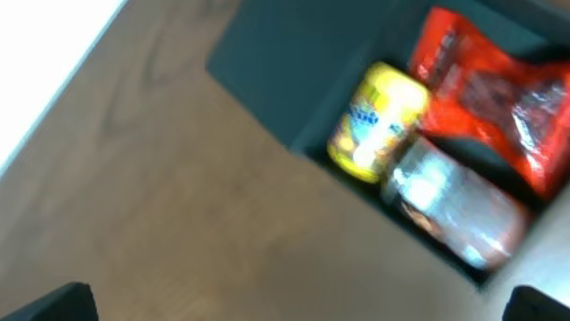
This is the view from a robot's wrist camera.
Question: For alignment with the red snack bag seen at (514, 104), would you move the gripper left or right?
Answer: right

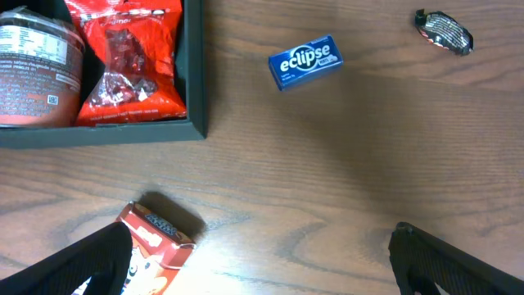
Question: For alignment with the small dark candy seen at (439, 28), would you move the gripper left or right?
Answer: right

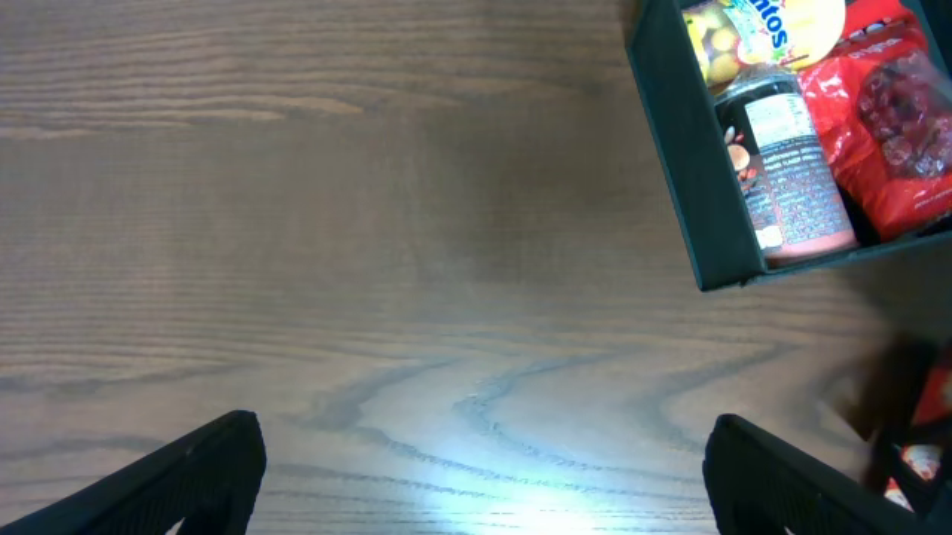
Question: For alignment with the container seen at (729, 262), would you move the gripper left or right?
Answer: right

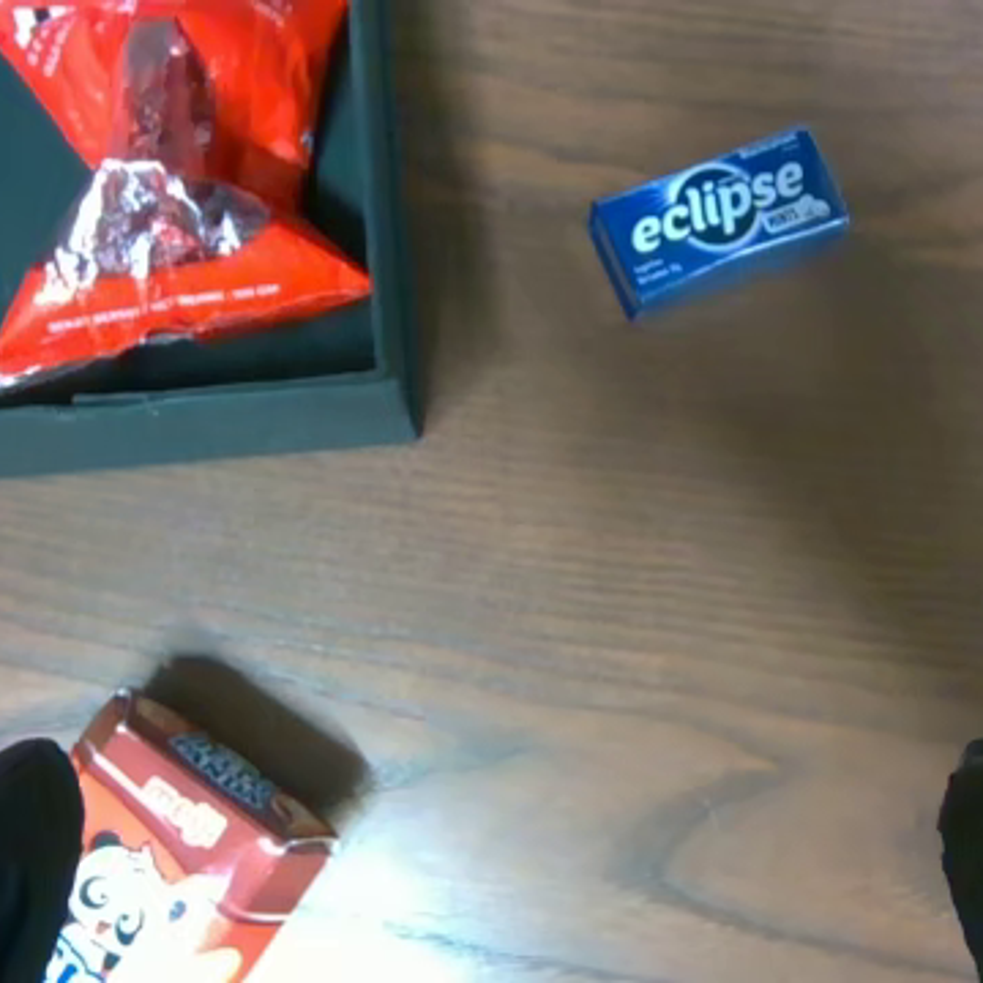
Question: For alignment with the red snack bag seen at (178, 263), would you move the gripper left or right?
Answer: left

